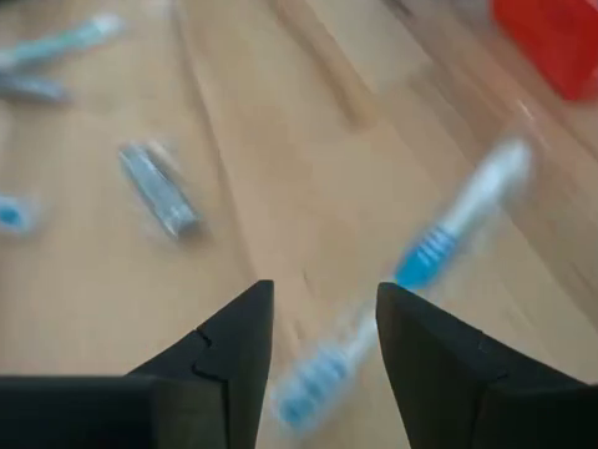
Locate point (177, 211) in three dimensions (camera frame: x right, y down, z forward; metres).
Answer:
(-0.059, -0.006, 0.195)

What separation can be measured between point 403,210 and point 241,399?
13.7 centimetres

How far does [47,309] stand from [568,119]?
26.8cm

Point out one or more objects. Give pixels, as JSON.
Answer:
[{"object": "toothbrush", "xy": [416, 281]}]

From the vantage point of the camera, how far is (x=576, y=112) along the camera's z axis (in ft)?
0.65

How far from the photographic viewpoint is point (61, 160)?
9.80 inches

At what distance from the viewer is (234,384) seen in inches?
2.46

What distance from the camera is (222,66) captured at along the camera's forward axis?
0.27m

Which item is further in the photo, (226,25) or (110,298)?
(226,25)

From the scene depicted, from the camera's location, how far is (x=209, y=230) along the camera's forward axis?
20.0cm

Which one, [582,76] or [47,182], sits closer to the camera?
[582,76]

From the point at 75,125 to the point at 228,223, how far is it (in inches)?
5.77

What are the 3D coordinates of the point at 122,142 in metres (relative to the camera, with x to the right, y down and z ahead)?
(-0.108, -0.050, 0.247)

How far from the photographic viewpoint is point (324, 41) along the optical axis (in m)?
0.26

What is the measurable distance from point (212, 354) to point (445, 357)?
0.127 ft

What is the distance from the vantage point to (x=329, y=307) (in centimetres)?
16.8

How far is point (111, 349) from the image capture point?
17.6 centimetres
